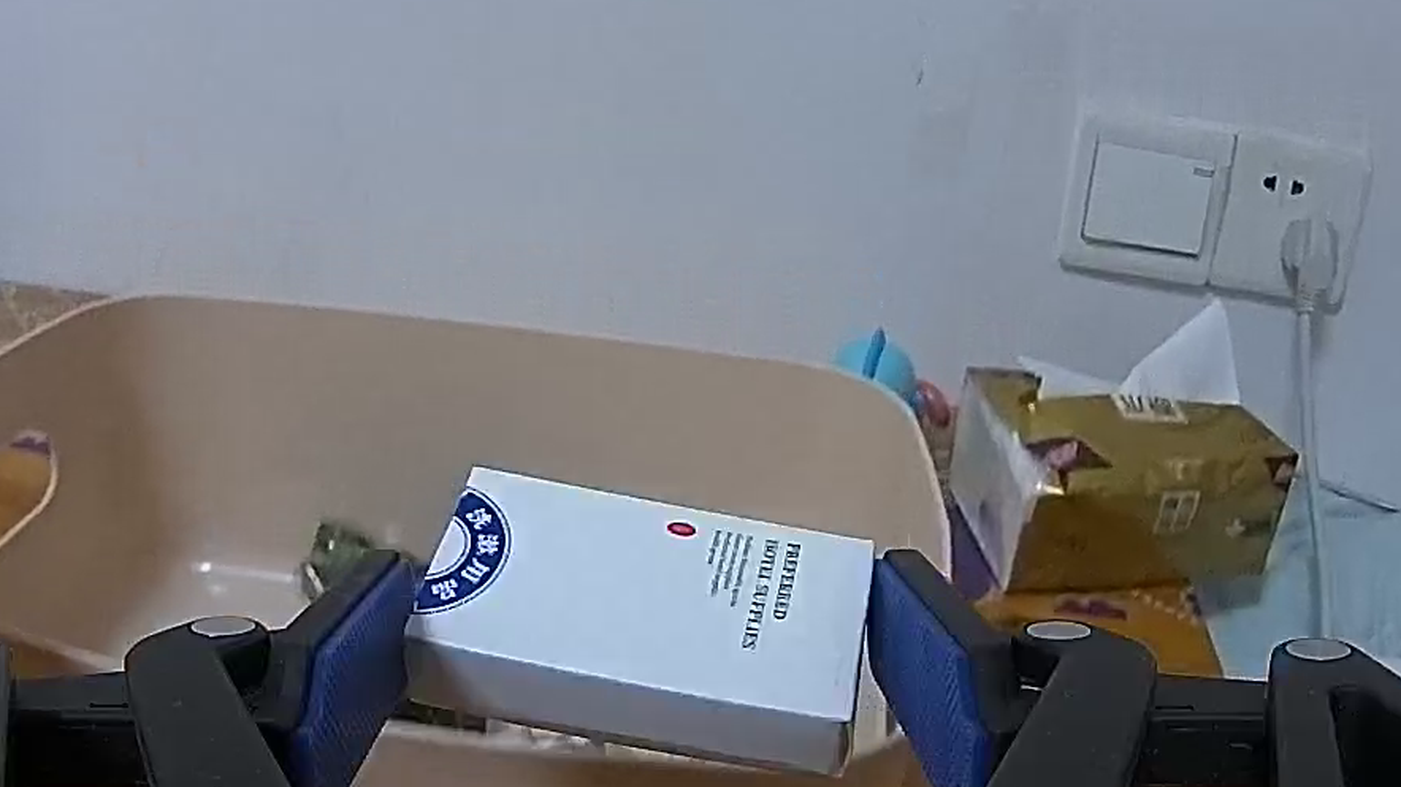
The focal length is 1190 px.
Suppose the light switch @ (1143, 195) doesn't move. Would the white box @ (571, 610) have to travel farther from the camera or closer to the camera to reach it? farther
In the picture, would the light switch be moved right or left to get to the white box @ (571, 610)? left
Judging by the image, which way, down or up, should the socket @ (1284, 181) go to reach the white box @ (571, 610)? down
